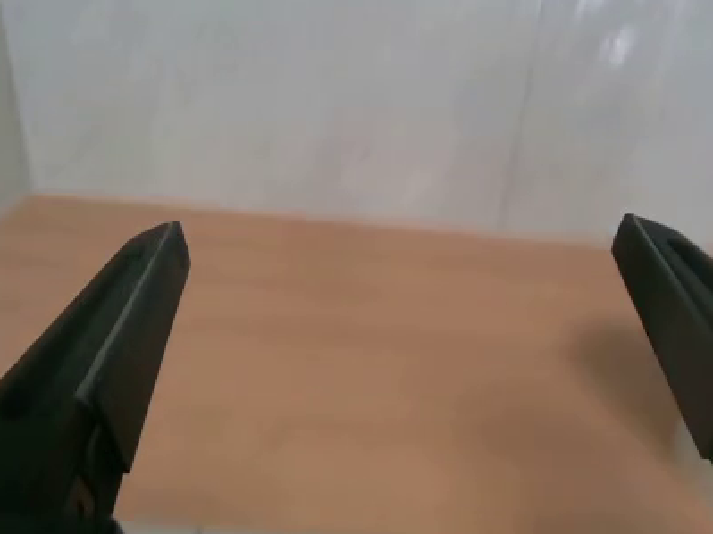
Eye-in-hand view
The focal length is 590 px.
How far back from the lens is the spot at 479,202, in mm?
959 millimetres
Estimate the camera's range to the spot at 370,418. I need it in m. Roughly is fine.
0.53 metres
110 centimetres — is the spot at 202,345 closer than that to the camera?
yes
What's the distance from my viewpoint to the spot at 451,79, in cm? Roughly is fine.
85 centimetres
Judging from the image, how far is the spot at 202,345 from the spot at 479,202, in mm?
538 millimetres
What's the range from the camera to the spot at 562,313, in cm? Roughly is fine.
73 centimetres
